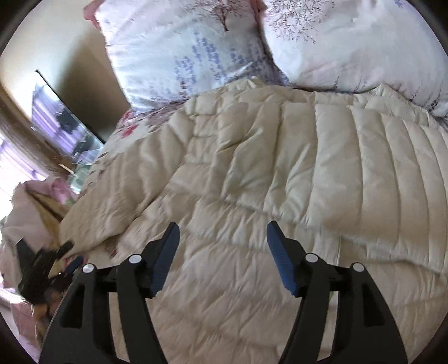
farther from lens, the point at (205, 122) or the point at (334, 260):
the point at (205, 122)
measured depth of the point at (144, 174):
28 cm
camera-to-point at (341, 121) distance:
19 cm
the point at (178, 303) distance to camera:
18 cm
measured depth of the point at (303, 135):
20 cm
true distance the point at (334, 260) to the point at (178, 303):
20 cm
distance camera to the point at (188, 323):
17 cm
distance from the point at (341, 121) to the point at (205, 122):
21 cm
